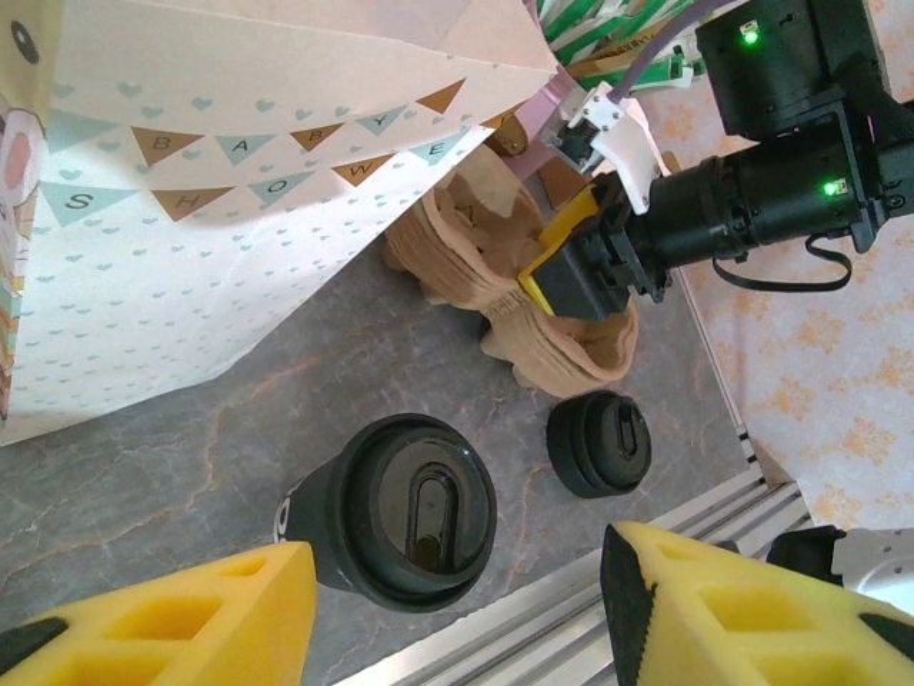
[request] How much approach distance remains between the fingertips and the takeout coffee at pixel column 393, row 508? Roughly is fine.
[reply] Roughly 12 centimetres ahead of the tips.
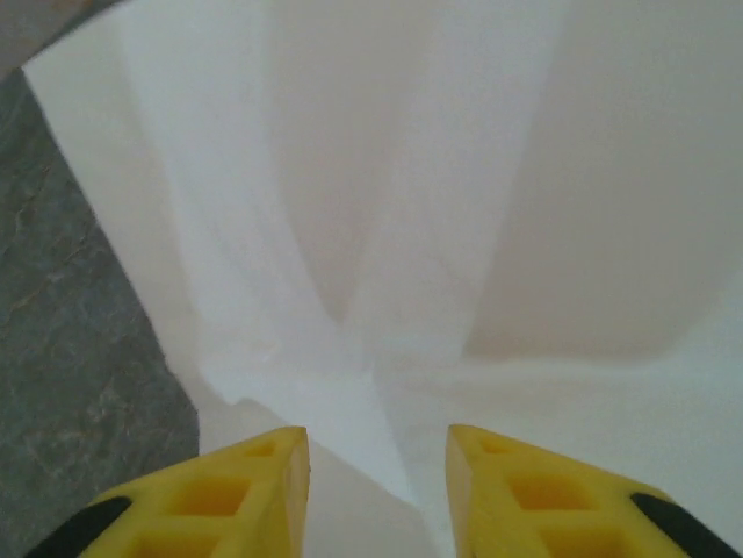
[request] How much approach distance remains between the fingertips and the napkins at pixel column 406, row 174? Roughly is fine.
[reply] Roughly 13 centimetres ahead of the tips.
